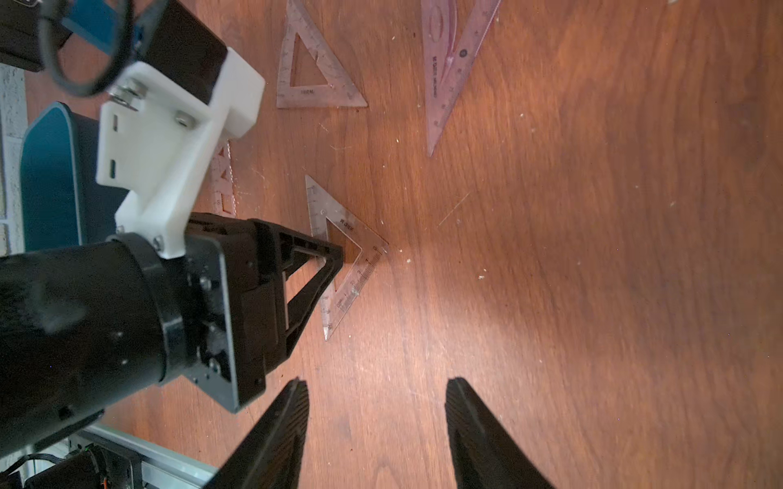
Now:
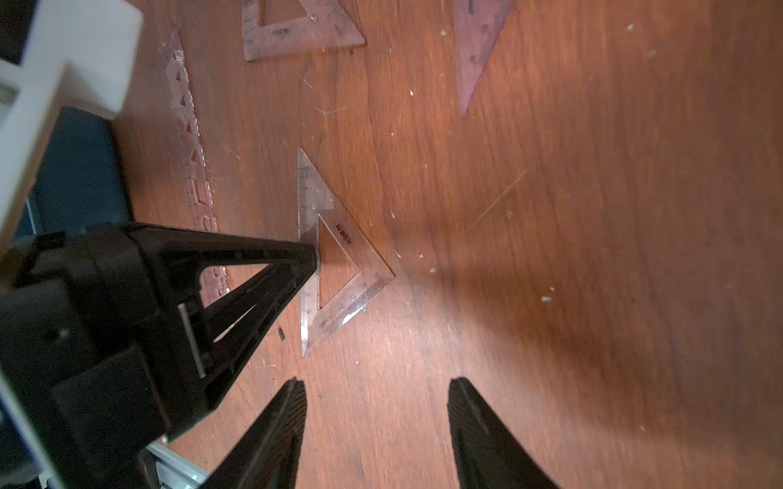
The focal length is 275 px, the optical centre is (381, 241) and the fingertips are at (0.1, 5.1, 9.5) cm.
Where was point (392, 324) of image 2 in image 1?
[379, 302]
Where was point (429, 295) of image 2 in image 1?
[405, 279]
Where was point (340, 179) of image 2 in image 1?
[345, 195]
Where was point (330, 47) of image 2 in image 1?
[343, 106]
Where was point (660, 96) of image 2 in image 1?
[538, 154]
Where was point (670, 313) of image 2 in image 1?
[551, 283]
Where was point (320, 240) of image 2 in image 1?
[330, 239]
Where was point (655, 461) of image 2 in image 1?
[550, 386]
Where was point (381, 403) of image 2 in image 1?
[367, 368]
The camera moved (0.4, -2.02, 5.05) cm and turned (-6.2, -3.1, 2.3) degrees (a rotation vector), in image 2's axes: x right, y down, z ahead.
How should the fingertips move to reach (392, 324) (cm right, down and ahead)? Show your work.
In image 1: (379, 302)
Lens distortion: small
Corrected for the turn = (379, 302) rotated by (6.2, 3.1, -2.3) degrees = (396, 271)
Shift in y = 271 - 324 = -53 px
Pixels from centre = 271 - 241 = 30 px
Depth = (focal length * move down - pixels from centre * move ahead) / shift = (275 * (-2.02) - 30 * 5.05) / (-53) = (-555.5 - 151.5) / (-53) = -707 / (-53) = 13.3 cm
Right of the camera ≈ 0.6 cm
Down from the camera ≈ 3.8 cm
Offset = (right, down, depth) - fingertips = (0.6, 3.8, 13.3) - (0.1, 5.1, 9.5) = (0.5, -1.3, 3.8) cm
Between the fingers? no
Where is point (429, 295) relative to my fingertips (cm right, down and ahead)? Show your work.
In image 1: (405, 279)
Lens distortion: small
Corrected for the turn = (405, 279) rotated by (6.2, 3.1, -2.3) degrees = (421, 248)
Shift in y = 248 - 295 = -47 px
Pixels from centre = 248 - 241 = 7 px
Depth = (focal length * move down - pixels from centre * move ahead) / shift = (275 * (-2.02) - 7 * 5.05) / (-47) = (-555.5 - 35.35) / (-47) = -590.85 / (-47) = 12.6 cm
Right of the camera ≈ 2.2 cm
Down from the camera ≈ 2.3 cm
Offset = (right, down, depth) - fingertips = (2.2, 2.3, 12.6) - (0.1, 5.1, 9.5) = (2.1, -2.8, 3.1) cm
Between the fingers? no
